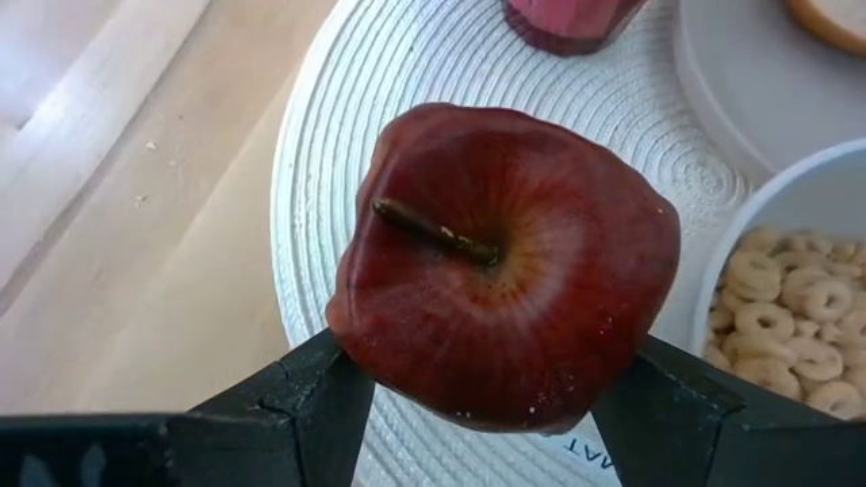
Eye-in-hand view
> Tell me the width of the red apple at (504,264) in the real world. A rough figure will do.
0.05 m
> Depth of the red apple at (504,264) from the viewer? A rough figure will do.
0.07 m
